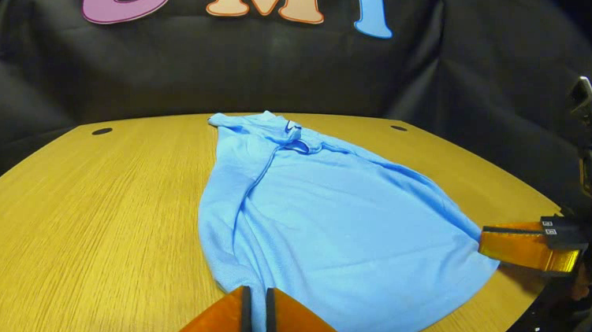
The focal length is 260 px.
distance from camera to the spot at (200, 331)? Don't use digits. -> eight centimetres
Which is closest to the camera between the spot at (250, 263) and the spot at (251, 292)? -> the spot at (251, 292)
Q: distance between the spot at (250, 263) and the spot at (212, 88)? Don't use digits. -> sixty-one centimetres
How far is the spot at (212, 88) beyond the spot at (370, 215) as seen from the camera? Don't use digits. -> thirty-nine centimetres
